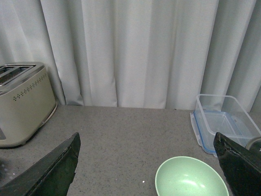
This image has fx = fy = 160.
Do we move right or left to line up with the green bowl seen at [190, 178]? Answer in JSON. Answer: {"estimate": "right"}
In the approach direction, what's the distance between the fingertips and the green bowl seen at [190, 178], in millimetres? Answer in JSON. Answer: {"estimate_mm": 152}
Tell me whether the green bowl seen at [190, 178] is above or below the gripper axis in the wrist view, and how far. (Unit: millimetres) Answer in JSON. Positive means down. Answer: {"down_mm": 267}
